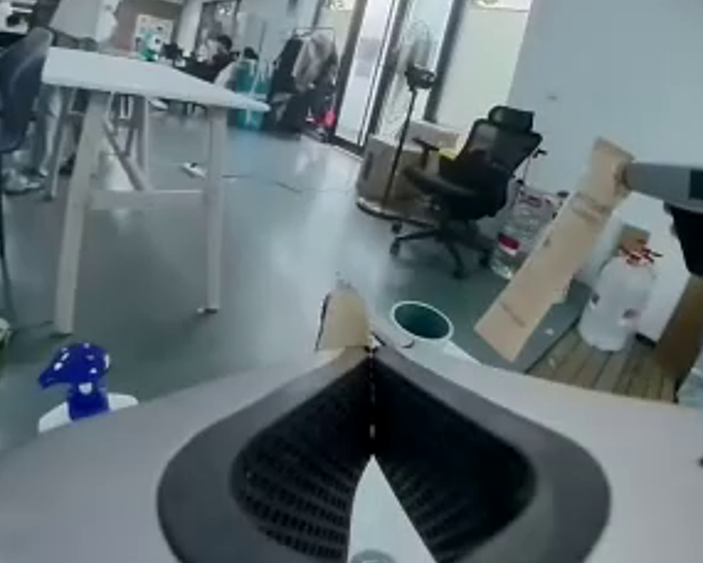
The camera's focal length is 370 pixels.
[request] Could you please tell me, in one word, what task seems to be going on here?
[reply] Unclear
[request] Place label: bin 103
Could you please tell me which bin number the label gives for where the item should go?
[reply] The item should go in bin 103.
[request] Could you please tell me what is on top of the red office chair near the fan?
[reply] The office chair is black, not red.
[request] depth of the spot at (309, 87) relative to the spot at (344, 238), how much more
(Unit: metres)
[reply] The range offset of the spot at (309, 87) beyond the spot at (344, 238) is 1.95 meters.
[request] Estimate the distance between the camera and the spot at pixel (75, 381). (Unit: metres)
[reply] From the viewpoint of this photo, the spot at pixel (75, 381) is 0.23 meters away.
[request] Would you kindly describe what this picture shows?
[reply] A wrist or gripper camera looks past dark gripper fingers over a light surface into an office-like room with a white table, a desk chair, a standing fan and some cardboard.
